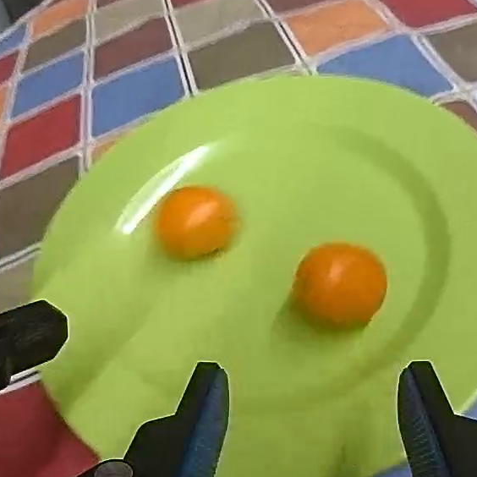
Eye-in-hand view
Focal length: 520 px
How much jaw opening does the orange at column 340, row 280 require, in centimetres? Leave out the unit. -> 3.4
the orange at column 340, row 280 vs the green plate at column 316, row 158, which is further away -> green plate
